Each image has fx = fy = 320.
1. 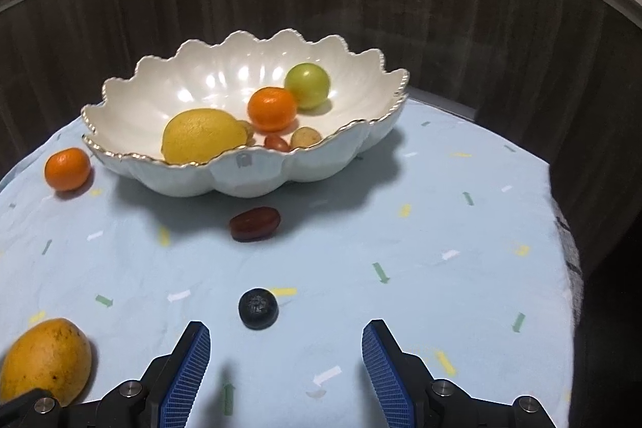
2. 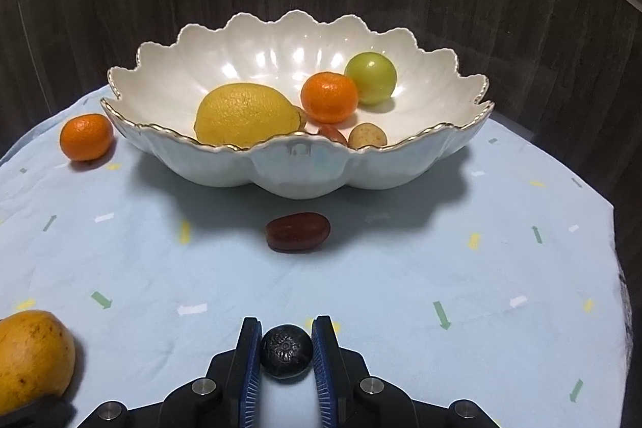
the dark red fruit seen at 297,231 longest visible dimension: 0.033 meters
